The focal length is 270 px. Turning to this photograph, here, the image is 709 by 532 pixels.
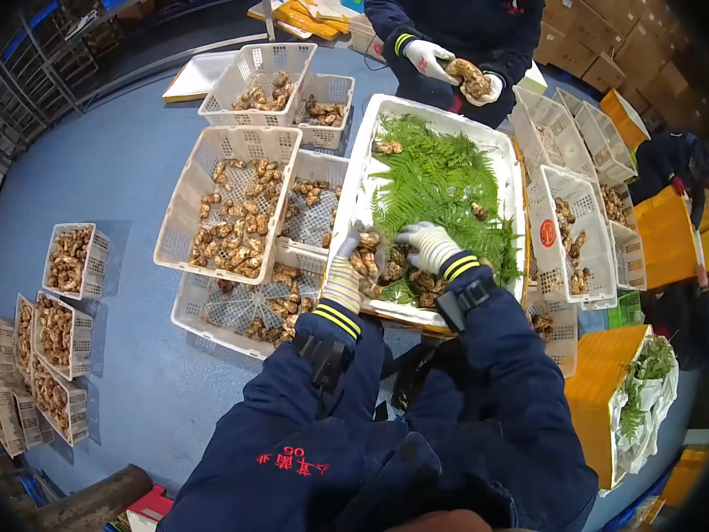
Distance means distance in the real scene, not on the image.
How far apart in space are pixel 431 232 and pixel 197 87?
1.531 meters

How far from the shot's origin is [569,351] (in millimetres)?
829

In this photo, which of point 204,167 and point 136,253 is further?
point 136,253

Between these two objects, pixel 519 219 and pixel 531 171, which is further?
pixel 531 171

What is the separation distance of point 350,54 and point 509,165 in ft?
4.503

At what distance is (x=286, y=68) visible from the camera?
99.7cm

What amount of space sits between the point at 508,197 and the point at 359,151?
42.8cm

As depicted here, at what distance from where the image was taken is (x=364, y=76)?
131.8cm

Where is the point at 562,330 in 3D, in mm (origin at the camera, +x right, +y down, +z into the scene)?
(864, 268, 855)

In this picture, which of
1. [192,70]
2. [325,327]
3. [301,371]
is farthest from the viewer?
[192,70]

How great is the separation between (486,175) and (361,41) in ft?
4.354

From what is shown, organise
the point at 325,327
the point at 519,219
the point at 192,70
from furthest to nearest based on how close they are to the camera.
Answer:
the point at 192,70 → the point at 519,219 → the point at 325,327

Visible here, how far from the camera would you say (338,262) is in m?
0.448

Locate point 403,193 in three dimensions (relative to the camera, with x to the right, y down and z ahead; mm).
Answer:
(119, -176, 639)

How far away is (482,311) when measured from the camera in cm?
39.0

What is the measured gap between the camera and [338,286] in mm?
444

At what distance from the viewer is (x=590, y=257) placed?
32.09 inches

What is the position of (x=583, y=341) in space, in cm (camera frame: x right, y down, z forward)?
(112.3, 37.2, 92.7)

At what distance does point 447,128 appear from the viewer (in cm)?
70.0

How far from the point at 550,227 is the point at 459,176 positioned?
16.00 inches

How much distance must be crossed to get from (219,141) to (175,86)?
0.922m

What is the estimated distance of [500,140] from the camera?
0.674m

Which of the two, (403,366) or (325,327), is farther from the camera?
(403,366)
